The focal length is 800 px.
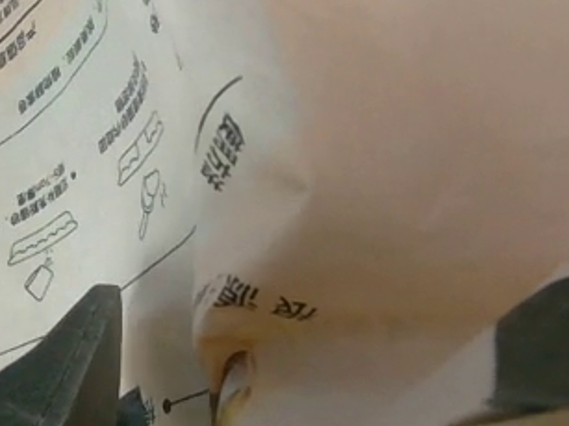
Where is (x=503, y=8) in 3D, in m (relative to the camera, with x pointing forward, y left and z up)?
(0.129, -0.033, 0.032)

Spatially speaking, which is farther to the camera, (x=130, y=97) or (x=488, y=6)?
(x=130, y=97)

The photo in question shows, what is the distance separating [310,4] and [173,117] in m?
0.033

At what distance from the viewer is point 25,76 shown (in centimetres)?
19.4

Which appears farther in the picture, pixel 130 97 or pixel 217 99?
pixel 130 97

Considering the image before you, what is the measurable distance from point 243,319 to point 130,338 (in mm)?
32

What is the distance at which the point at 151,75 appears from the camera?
15.4cm

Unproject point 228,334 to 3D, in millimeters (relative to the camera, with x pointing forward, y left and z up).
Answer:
(128, 9, -19)

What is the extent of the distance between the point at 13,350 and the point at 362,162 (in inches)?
4.13

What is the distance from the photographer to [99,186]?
6.78 inches

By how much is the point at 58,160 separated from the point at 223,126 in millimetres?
64

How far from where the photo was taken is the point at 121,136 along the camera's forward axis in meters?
0.165

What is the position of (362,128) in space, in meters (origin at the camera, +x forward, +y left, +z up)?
(0.128, -0.012, 0.013)

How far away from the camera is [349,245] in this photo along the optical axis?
12.8 cm

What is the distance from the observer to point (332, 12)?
13.2cm

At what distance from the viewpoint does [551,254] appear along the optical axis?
0.130 meters

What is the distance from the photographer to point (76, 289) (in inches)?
6.99

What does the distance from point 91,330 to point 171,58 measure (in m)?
0.056

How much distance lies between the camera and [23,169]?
191 mm

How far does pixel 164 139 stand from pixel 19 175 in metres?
0.060
